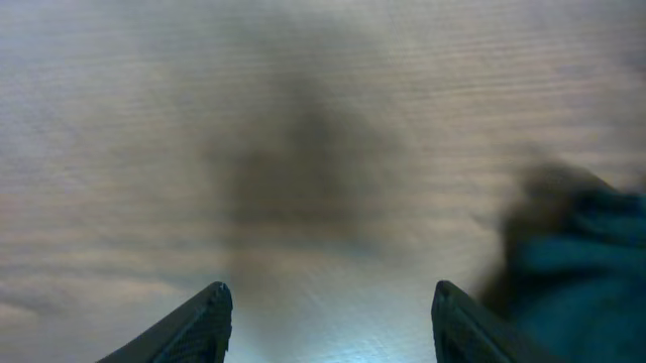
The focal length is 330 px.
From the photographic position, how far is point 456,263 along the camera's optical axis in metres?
0.182

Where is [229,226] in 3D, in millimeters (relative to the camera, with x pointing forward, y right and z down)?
(177, -52, 24)

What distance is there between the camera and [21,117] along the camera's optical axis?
0.592 feet

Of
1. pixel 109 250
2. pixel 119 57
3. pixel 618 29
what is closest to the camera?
pixel 109 250

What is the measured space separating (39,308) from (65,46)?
0.146 metres

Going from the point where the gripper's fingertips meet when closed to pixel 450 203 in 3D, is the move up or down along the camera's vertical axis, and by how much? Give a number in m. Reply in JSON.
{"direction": "up", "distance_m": 0.022}

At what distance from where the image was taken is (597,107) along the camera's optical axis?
8.36 inches

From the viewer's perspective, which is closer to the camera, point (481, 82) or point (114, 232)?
point (114, 232)

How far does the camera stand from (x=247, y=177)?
0.183m

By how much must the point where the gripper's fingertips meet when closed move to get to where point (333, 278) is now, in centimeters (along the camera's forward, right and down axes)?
(8.0, 0.5, 1.8)

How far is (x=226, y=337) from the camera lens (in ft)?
0.311

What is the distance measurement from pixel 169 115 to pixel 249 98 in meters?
0.047

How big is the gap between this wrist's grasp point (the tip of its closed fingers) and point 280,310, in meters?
0.084

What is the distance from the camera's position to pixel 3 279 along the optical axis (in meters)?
0.162

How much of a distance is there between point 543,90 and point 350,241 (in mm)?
161

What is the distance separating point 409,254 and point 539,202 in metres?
0.087

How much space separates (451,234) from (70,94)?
232 mm

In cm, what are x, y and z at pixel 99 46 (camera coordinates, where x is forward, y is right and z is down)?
(19.3, -13.5, -8.1)

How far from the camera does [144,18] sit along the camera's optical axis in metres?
0.200

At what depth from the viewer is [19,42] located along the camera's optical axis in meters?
0.190

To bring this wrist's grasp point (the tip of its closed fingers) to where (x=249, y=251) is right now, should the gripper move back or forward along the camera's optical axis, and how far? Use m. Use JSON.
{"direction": "forward", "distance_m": 0.079}

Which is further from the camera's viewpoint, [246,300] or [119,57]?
[119,57]

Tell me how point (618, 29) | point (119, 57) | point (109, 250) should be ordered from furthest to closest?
1. point (618, 29)
2. point (119, 57)
3. point (109, 250)

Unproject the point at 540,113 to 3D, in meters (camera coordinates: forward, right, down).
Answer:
(0.208, 0.137, -0.044)

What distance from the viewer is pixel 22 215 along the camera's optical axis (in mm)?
169

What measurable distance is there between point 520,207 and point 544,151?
0.041 m

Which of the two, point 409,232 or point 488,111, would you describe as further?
point 488,111
